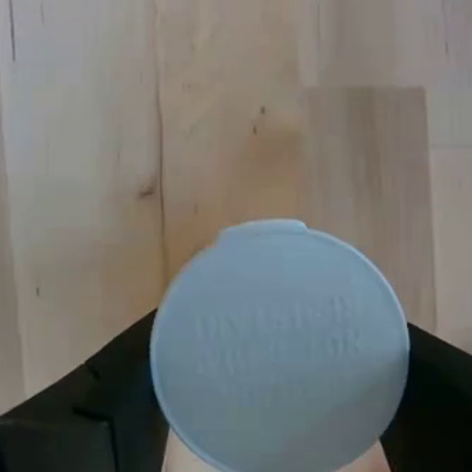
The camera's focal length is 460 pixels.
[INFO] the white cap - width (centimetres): 4
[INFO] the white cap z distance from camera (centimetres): 8
